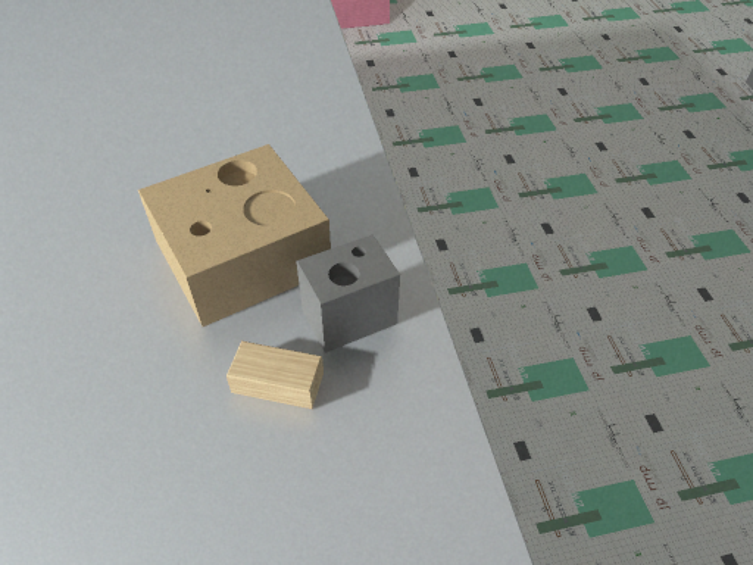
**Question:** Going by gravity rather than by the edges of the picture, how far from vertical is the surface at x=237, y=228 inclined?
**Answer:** 90 degrees.

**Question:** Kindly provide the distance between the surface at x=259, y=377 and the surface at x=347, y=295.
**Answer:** 10 centimetres.

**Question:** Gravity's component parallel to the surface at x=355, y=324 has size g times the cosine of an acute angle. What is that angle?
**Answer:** 0 degrees.

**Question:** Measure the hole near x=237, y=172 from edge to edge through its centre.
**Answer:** 4 centimetres.

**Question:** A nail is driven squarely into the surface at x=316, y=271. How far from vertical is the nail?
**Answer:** 0 degrees.

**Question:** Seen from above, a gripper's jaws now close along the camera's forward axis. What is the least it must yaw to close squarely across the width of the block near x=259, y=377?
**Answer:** 13 degrees.

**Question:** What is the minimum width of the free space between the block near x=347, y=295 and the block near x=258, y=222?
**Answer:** 3 centimetres.

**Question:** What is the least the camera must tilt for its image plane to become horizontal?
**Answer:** 40 degrees.

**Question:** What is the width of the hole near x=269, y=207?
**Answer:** 5 centimetres.

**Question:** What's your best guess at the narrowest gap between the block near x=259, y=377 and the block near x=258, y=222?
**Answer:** 5 centimetres.

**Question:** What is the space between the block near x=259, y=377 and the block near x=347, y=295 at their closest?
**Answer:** 2 centimetres.

